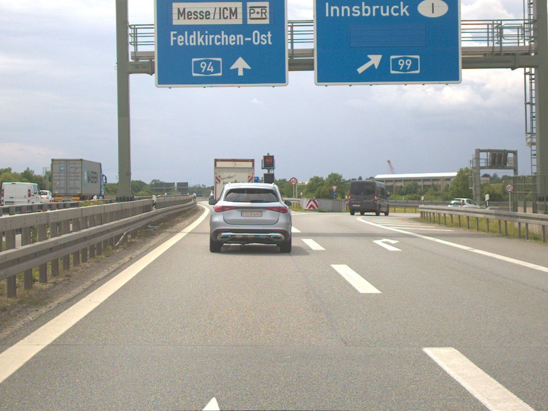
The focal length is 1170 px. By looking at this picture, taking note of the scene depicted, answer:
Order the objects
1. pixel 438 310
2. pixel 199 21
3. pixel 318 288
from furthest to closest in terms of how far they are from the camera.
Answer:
pixel 199 21 → pixel 318 288 → pixel 438 310

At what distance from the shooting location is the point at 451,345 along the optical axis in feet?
37.3

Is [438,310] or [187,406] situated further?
[438,310]

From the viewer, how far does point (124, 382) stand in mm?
8946

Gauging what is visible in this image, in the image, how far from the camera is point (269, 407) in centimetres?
810

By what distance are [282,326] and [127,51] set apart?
30583 millimetres

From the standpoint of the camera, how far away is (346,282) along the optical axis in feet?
61.8

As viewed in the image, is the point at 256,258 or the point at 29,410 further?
the point at 256,258

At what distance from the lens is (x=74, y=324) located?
12798mm

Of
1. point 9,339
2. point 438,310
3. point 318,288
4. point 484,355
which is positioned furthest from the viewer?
point 318,288

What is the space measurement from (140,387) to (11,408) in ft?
3.83

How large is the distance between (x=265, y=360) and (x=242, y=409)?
232cm

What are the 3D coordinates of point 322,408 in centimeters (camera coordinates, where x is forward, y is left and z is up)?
(804, -33, -138)

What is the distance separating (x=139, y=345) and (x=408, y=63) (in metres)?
32.4

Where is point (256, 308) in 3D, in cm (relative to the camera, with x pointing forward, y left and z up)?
(1469, 21, -128)

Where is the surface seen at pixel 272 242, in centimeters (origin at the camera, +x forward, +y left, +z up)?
(2563, 3, -80)

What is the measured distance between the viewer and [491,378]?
9.30 m

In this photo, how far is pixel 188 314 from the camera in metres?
13.8

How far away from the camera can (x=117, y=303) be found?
15094 mm

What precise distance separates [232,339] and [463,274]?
982cm

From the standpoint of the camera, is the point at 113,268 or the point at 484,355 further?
the point at 113,268

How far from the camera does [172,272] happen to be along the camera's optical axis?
68.4 feet

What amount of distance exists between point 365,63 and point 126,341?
3175 cm
